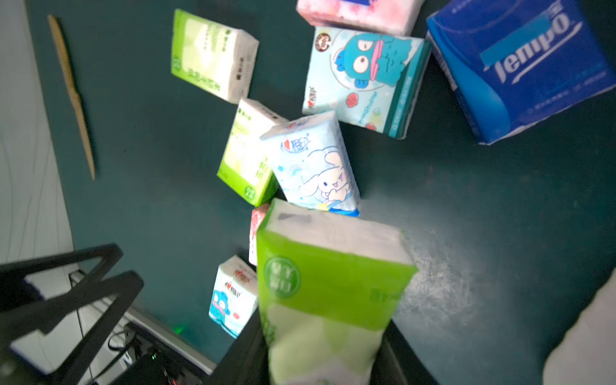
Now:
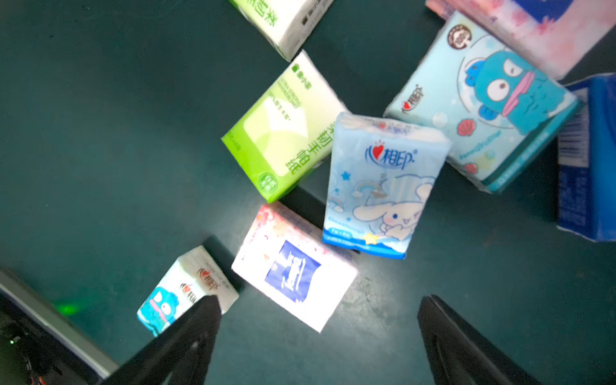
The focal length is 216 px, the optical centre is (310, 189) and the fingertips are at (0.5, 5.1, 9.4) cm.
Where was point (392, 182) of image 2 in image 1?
[307, 160]
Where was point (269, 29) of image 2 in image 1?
[219, 94]
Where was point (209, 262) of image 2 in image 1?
[242, 265]
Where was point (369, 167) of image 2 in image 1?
[289, 156]
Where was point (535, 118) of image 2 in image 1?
[396, 70]
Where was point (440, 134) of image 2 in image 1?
[330, 114]
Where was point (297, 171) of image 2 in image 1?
[264, 177]
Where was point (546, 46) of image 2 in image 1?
[381, 17]
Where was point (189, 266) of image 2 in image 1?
[227, 270]
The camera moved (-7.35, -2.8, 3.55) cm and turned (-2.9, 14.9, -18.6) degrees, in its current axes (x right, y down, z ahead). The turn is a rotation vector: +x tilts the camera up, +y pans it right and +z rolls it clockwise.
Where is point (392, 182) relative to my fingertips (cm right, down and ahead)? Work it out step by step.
Same point in image 1: (307, 160)
Lens distortion: small
Without the rotation = (307, 160) rotated by (2.9, -14.9, 18.6) degrees = (262, 139)
Parallax in x = 262 - 392 = -130 px
Pixels from centre = 262 - 310 = -48 px
Depth = (focal length × move right - pixels from centre × move ahead) / parallax = (216 × (-7.35) - (-48) × 3.55) / (-130) = (-1587.6 - (-170.4)) / (-130) = -1417.2 / (-130) = 10.9 cm
Right of the camera = (x - centre x) × depth / focal length = (392 - 310) × 10.9 / 216 = 4.1 cm
Down from the camera = (y - centre y) × depth / focal length = (182 - 189) × 10.9 / 216 = -0.4 cm
From the fingertips = (right, down, depth) - fingertips = (4.1, -0.4, 10.9) - (0.5, 5.1, 9.4) = (3.6, -5.5, 1.5) cm
Would closing now pinch that exact spot? no
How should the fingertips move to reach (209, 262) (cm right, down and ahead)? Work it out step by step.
Same point in image 1: (242, 265)
Lens distortion: small
Without the rotation = (242, 265) rotated by (2.9, -14.9, 18.6) degrees = (153, 224)
Parallax in x = 153 - 209 = -56 px
Pixels from centre = 153 - 310 = -157 px
Depth = (focal length × move right - pixels from centre × move ahead) / parallax = (216 × (-7.35) - (-157) × 3.55) / (-56) = (-1587.6 - (-557.35)) / (-56) = -1030.25 / (-56) = 18.4 cm
Right of the camera ≈ -8.7 cm
Down from the camera ≈ 5.8 cm
From the fingertips = (right, down, depth) - fingertips = (-8.7, 5.8, 18.4) - (0.5, 5.1, 9.4) = (-9.2, 0.7, 9.0) cm
Would closing now pinch that exact spot? no
